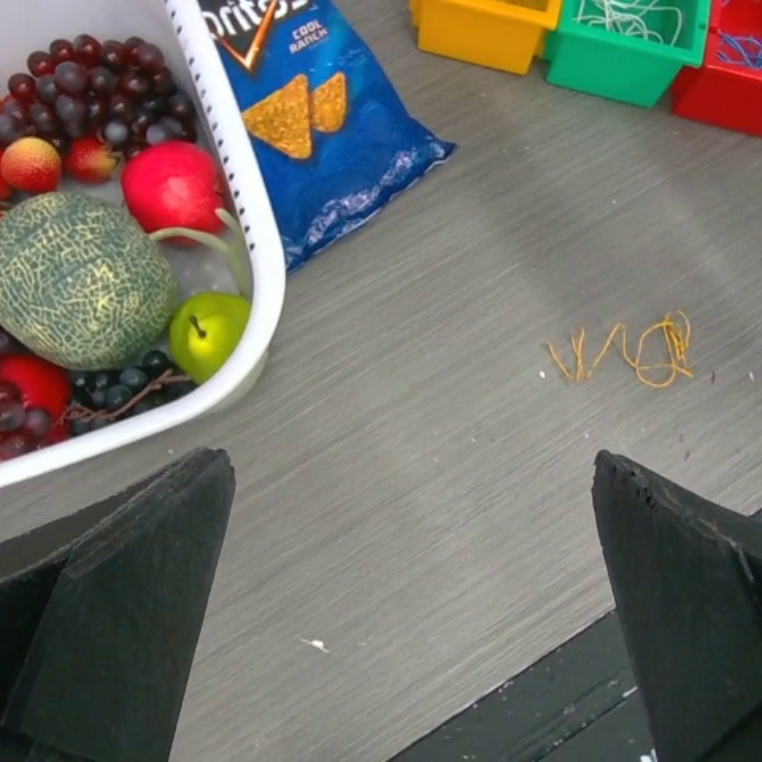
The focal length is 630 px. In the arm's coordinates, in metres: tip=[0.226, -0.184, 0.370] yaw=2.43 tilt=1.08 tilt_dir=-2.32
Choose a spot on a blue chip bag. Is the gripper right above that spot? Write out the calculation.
Blue chip bag: pixel (337, 142)
Going straight down, the gripper lands at: (383, 497)
Gap right in the image ≈ -0.043 m
Gap up in the image ≈ 0.288 m
Image right, in the arm's axes = (cos(yaw), sin(yaw)) = (cos(2.43), sin(2.43)) = (-0.757, 0.653)
Image up, in the arm's axes = (-sin(yaw), cos(yaw)) = (-0.653, -0.757)
Move = gap right × image right + gap up × image up = -0.043 × (-0.757, 0.653) + 0.288 × (-0.653, -0.757) = (-0.156, -0.246) m
New position = tip + move = (0.226, -0.184) + (-0.156, -0.246) = (0.070, -0.430) m
Distance to move = √((-0.156)² + (-0.246)²) = 0.291 m
Lined up (within 0.02 m)? 0.291 ≥ 0.02, so no
